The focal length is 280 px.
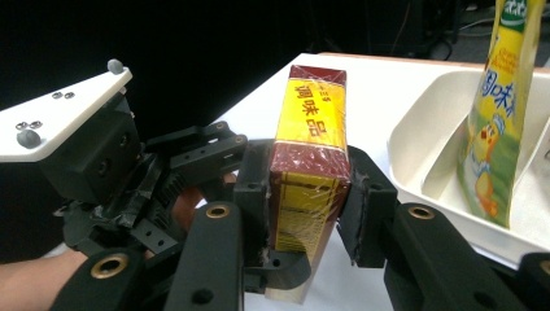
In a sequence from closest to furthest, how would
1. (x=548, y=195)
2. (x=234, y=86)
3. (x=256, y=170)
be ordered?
(x=256, y=170) → (x=548, y=195) → (x=234, y=86)

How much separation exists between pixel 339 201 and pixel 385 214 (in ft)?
0.043

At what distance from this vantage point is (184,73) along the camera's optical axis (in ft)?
3.598

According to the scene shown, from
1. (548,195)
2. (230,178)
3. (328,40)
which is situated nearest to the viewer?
(230,178)

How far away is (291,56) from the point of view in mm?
1559

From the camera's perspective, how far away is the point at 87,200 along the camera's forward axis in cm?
13.7

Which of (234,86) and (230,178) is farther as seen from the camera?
(234,86)

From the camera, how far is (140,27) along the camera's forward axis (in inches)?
37.03

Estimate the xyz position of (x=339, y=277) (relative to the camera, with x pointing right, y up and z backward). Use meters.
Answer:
(0.061, -0.116, -0.264)

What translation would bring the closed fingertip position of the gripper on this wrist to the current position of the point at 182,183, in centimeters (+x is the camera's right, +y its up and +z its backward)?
(-6.4, -1.1, -5.7)

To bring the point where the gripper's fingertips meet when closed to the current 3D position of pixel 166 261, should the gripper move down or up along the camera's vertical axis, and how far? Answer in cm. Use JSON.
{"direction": "down", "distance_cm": 1.8}

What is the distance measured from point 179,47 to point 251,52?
381 mm

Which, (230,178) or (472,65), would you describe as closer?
(230,178)

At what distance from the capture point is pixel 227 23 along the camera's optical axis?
1.203 m

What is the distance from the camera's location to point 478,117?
220 mm

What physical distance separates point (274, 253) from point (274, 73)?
4.754 feet

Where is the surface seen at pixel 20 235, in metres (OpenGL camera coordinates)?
(-0.695, -0.219, -0.766)

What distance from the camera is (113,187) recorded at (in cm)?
14.8

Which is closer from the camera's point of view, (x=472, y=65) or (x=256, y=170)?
(x=256, y=170)

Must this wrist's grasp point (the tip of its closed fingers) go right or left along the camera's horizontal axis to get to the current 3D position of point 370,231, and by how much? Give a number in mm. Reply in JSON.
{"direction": "right", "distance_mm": 18}

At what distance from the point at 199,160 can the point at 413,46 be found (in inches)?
64.97

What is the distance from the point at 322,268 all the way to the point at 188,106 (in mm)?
995

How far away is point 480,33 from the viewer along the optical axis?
5.375 ft

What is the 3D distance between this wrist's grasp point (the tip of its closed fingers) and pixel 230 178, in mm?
83

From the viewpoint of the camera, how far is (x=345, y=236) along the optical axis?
0.088 metres

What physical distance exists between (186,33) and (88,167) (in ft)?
3.549

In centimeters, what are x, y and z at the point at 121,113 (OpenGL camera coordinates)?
(-8.3, 2.3, -15.2)
